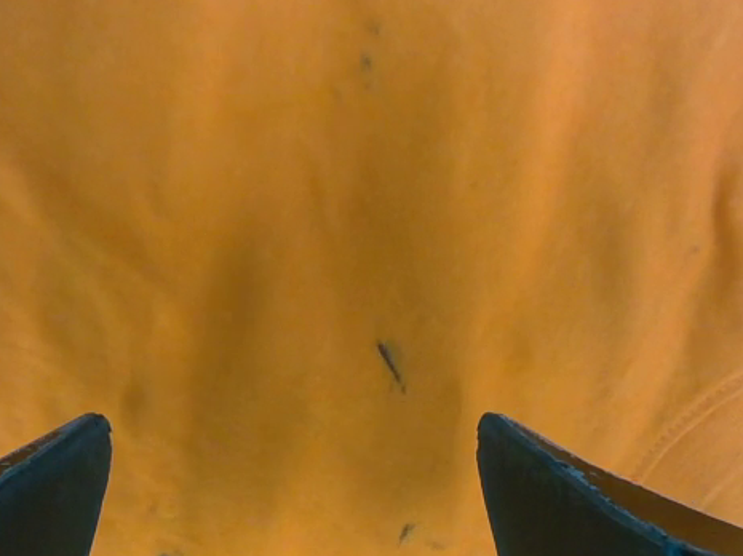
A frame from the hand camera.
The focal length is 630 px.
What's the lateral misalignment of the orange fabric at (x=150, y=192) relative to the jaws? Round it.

3 centimetres to the left

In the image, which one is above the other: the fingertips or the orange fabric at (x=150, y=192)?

the orange fabric at (x=150, y=192)

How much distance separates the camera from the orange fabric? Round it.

14 centimetres

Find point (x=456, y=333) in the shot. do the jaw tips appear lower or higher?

lower

